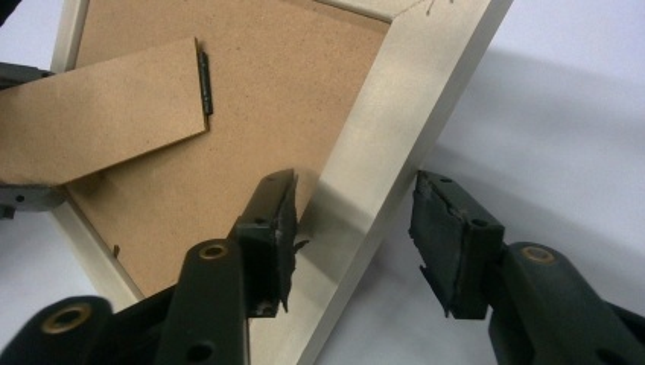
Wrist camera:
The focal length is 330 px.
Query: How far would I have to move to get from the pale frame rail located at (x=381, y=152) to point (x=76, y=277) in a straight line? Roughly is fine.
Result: 23 centimeters
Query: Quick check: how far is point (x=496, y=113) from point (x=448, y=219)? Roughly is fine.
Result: 10 centimeters
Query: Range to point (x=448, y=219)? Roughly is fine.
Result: 8 centimeters
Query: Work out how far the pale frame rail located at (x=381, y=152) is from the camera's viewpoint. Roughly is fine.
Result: 9 centimeters
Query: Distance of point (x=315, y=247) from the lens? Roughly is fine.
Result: 10 centimeters
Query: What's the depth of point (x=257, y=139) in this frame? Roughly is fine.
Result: 13 centimeters
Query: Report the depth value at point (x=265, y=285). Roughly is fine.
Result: 7 centimeters
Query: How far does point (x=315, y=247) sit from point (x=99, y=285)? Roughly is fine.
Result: 18 centimeters
